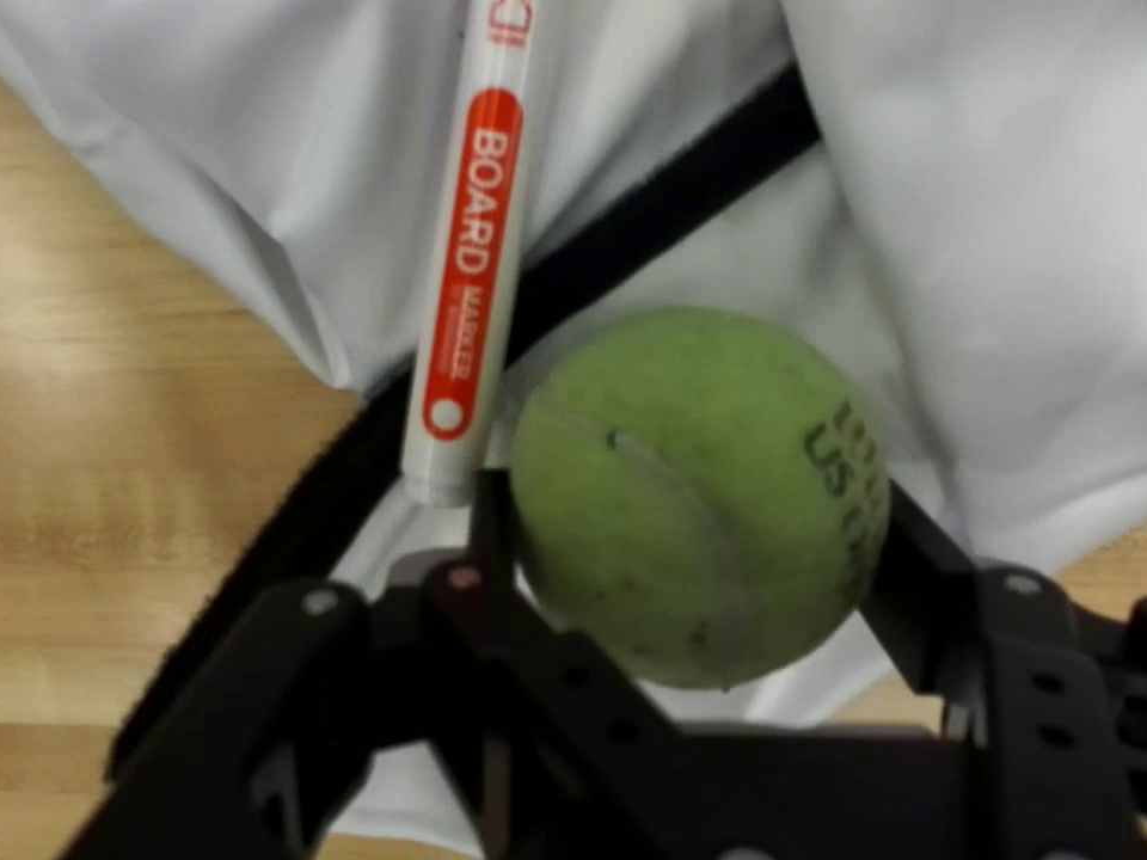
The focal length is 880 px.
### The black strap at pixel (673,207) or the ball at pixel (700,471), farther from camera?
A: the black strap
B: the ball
A

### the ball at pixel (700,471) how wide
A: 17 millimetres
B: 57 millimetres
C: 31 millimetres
B

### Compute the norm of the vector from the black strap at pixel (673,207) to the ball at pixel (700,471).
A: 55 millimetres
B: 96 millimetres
A

